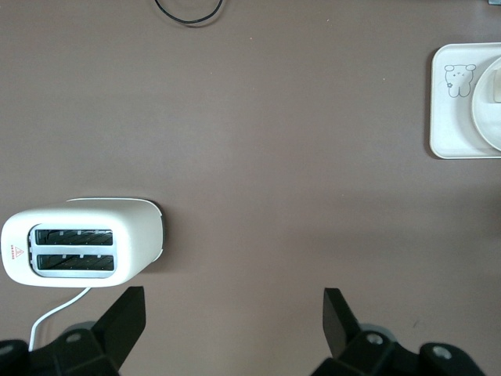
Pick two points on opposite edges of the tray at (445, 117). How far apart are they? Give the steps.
True size ≈ 22.2 cm
Opposite edges: (465, 44), (465, 158)
Apparent size = 158 - 44 = 114 px
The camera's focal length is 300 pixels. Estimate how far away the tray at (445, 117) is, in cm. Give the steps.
Depth = focal length × true size / apparent size = 300 × 22.2 / 114 = 58.4 cm
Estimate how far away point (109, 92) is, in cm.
62.0
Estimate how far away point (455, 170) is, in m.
0.610
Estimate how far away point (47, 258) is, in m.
0.515
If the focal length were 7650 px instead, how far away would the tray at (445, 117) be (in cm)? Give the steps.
Depth = focal length × true size / apparent size = 7650 × 22.2 / 114 = 1489.7 cm
